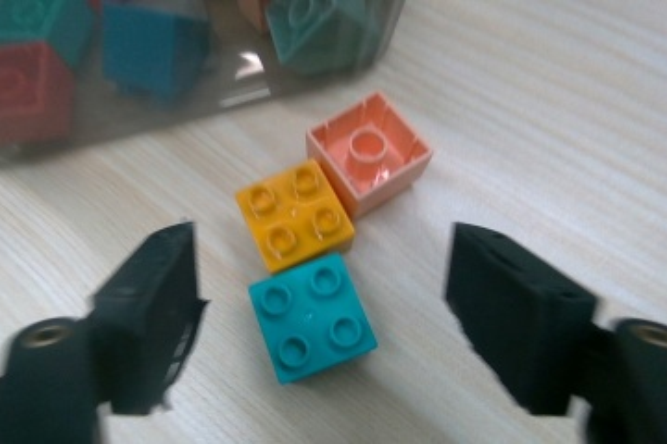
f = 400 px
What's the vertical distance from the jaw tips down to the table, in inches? 1.5 inches
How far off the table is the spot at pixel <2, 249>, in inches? 0.0 inches
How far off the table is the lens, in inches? 5.8 inches
